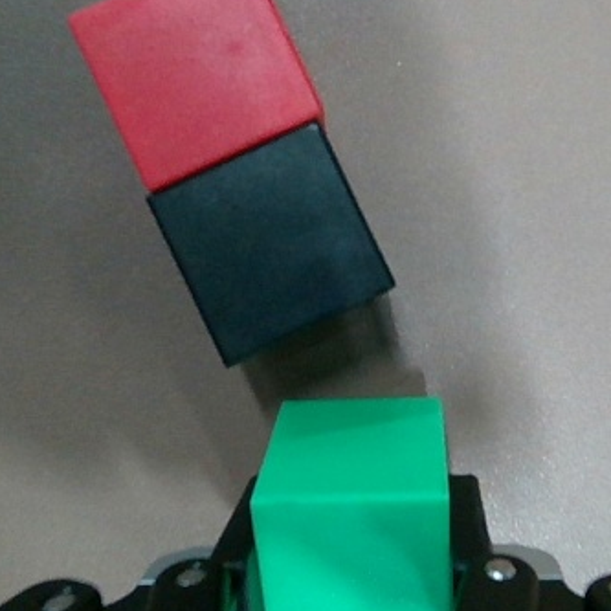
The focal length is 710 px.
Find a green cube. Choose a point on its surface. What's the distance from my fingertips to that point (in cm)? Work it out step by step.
Where the fingertips would meet: at (363, 512), depth: about 16.4 cm
Green cube: at (353, 544), depth: about 12.5 cm
Forward = object depth - fingertip depth = 12.5 - 16.4 = -3.9 cm
Right of the fingertips: about 0.1 cm
Down from the fingertips: about -0.8 cm
Total distance = sqrt(forward^2 + right^2 + down^2) = sqrt((-3.9)^2 + 0.1^2 + (-0.8)^2) = 4.0 cm
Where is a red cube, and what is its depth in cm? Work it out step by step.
Pixel: (195, 59)
Edge pixels: (107, 106), (287, 28)
Size in the image = sqrt((287 - 107)^2 + (106 - 28)^2) = 196 px
Real size: about 3.4 cm
Depth = focal length * real size / size in the image = 710 * 3.4 / 196 = 12.3 cm
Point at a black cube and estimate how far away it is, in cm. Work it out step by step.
Pixel: (270, 243)
Edge pixels: (187, 283), (356, 203)
Size in the image = sqrt((356 - 187)^2 + (283 - 203)^2) = 187 px
Real size: about 3.3 cm
Depth = focal length * real size / size in the image = 710 * 3.3 / 187 = 12.5 cm
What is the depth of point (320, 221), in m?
0.128
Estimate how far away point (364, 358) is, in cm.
16.6
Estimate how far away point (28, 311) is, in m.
0.158
